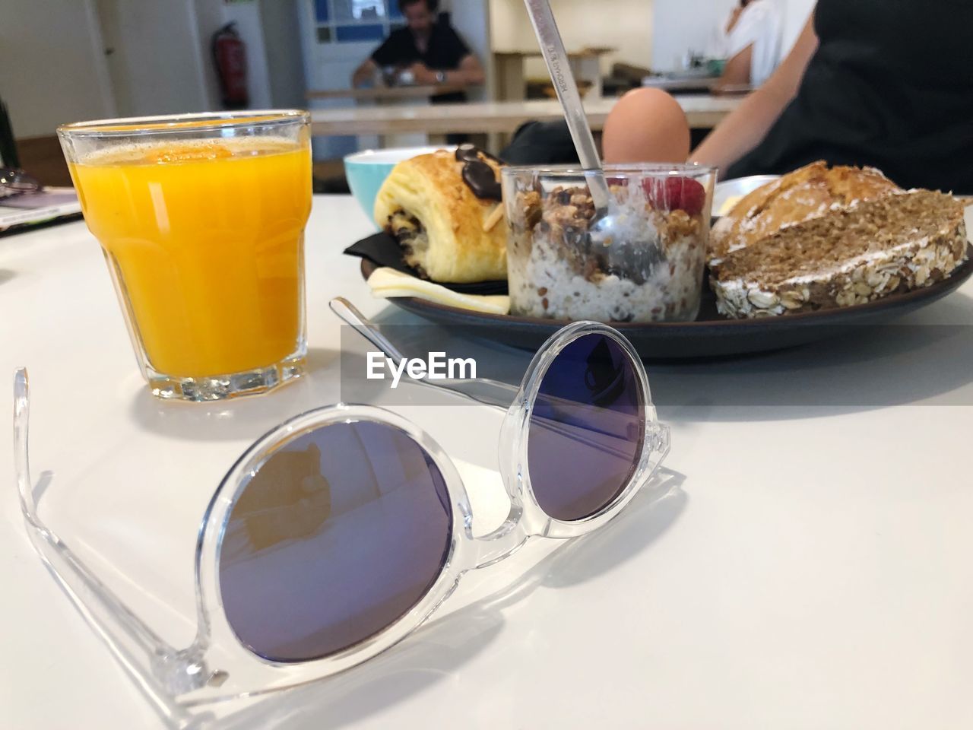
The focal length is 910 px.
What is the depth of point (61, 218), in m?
0.583
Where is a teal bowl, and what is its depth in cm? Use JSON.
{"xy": [377, 171], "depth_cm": 46.0}
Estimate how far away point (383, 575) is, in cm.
19.7
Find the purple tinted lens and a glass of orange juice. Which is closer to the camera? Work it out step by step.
Purple tinted lens: pixel (334, 541), depth ≈ 19.4 cm
Glass of orange juice: pixel (201, 242), depth ≈ 27.5 cm
Comparison: 19.4 < 27.5
Closer to the camera: purple tinted lens
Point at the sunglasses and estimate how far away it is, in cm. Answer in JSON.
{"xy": [369, 520], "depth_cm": 19.8}
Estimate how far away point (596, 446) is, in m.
0.235
